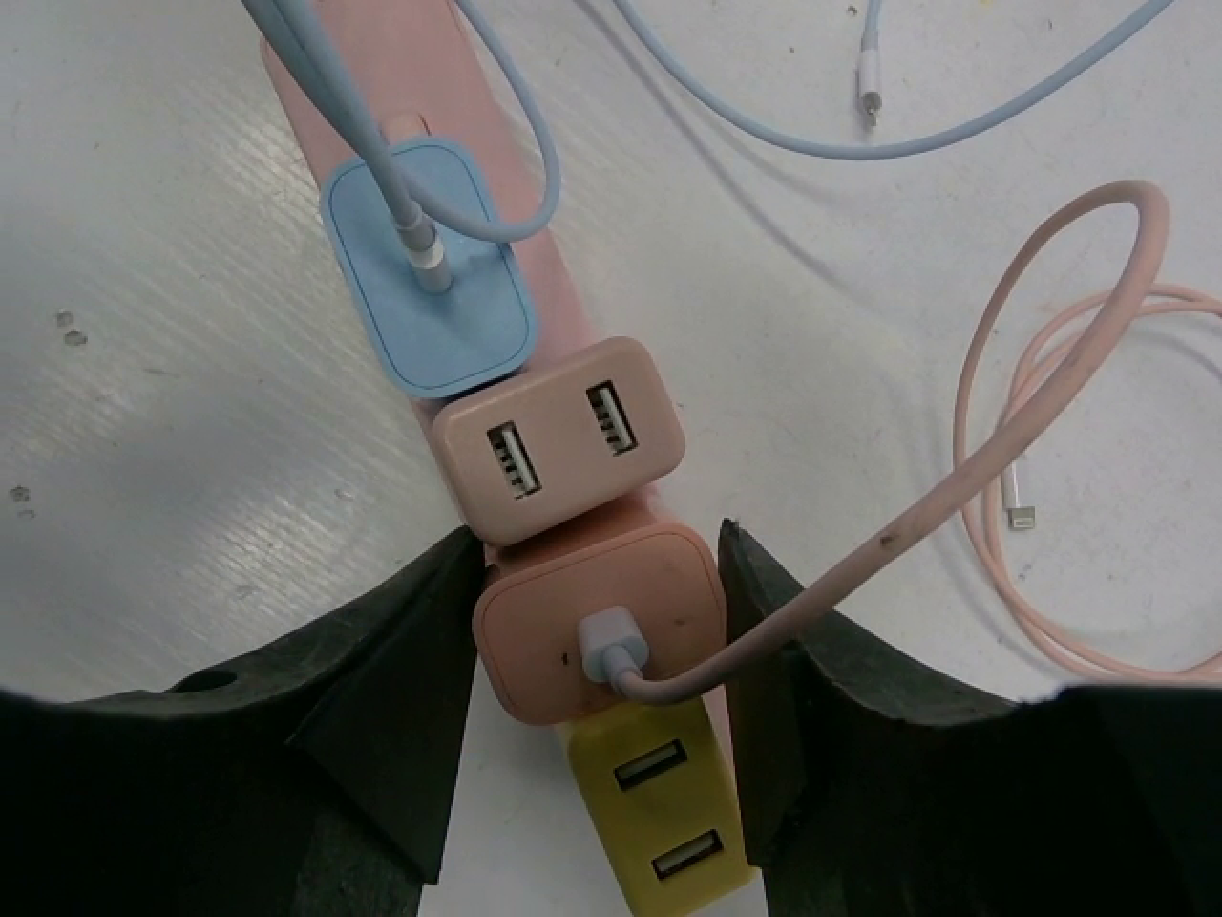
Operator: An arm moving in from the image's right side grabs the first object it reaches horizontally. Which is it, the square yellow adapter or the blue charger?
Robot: The square yellow adapter.
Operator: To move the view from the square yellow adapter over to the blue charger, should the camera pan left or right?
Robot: Left.
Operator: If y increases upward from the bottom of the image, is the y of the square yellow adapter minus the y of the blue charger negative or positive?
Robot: Negative.
